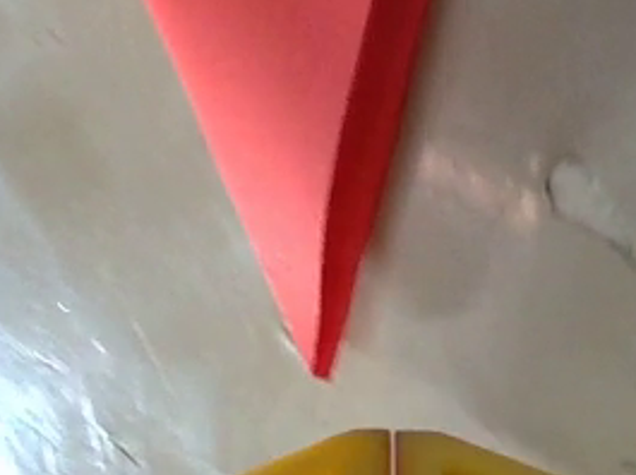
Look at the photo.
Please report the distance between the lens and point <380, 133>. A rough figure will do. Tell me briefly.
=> Looks like 10 centimetres.
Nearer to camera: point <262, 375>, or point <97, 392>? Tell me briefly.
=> point <262, 375>
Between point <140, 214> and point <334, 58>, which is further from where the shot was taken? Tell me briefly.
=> It's point <140, 214>.
